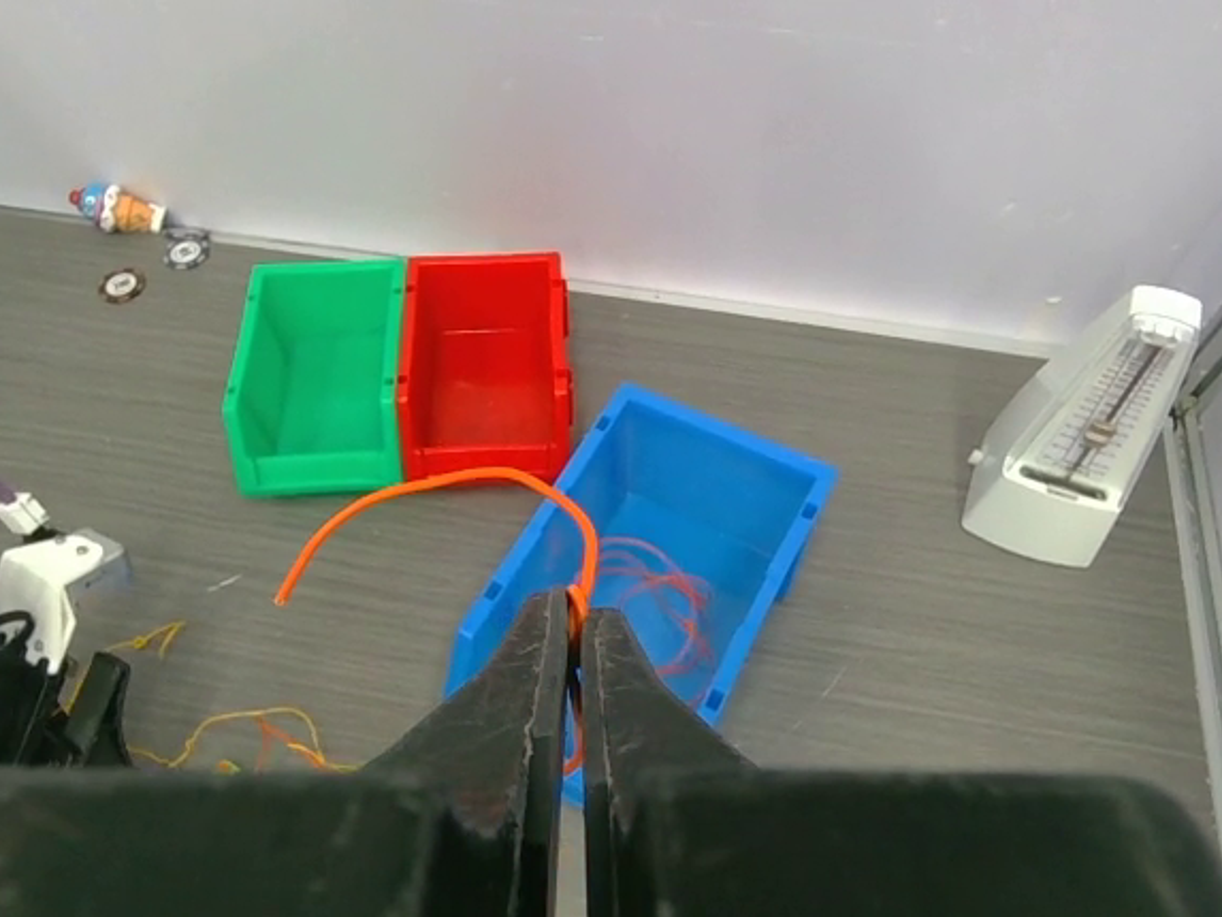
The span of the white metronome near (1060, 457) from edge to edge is 8.9cm.
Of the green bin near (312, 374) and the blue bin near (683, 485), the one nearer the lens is the blue bin.
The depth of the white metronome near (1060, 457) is 60.3cm.
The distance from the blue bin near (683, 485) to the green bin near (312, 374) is 32.6cm.
